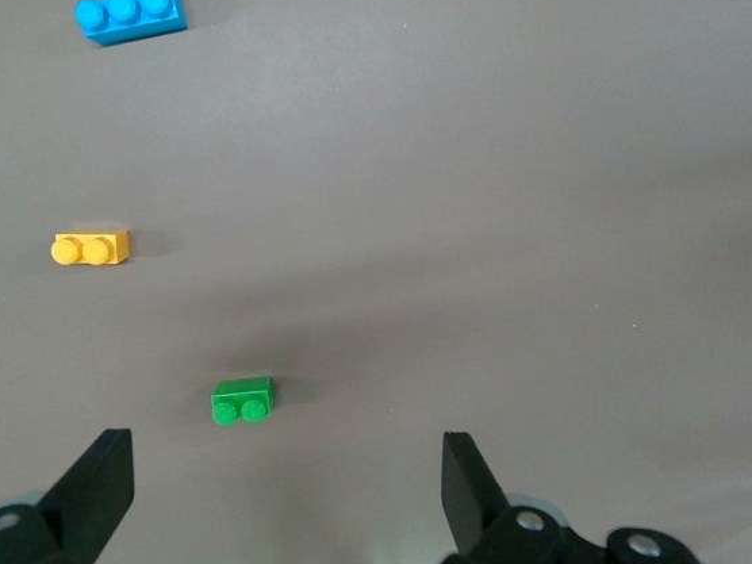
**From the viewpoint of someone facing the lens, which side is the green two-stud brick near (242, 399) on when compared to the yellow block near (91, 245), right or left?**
left

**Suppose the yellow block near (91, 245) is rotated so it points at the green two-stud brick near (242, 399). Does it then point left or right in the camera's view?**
right

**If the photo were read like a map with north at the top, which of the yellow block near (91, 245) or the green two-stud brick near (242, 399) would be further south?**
the green two-stud brick

